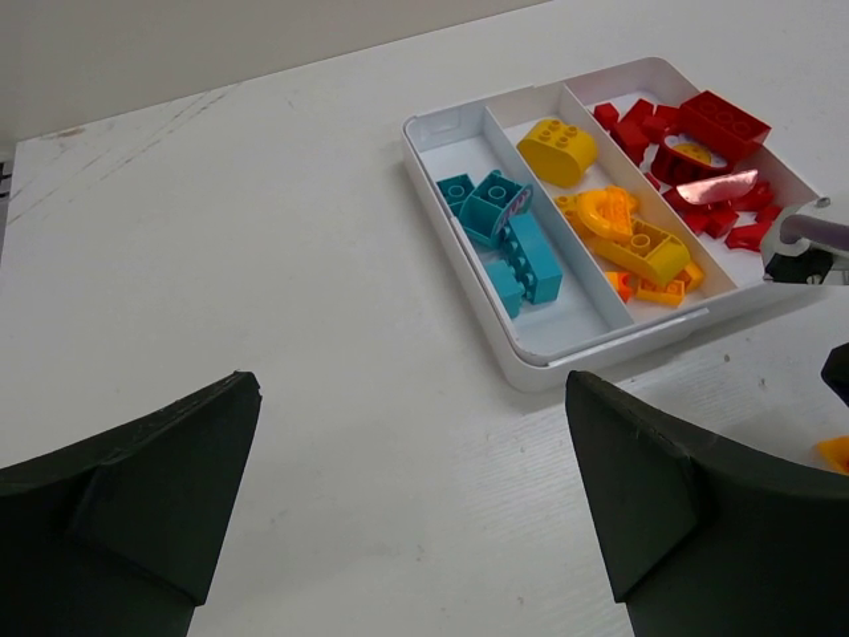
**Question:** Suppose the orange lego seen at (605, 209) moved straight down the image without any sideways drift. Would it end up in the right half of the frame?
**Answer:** yes

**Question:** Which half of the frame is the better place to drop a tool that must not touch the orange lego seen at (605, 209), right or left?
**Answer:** left

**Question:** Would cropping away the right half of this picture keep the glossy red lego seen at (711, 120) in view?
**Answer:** no

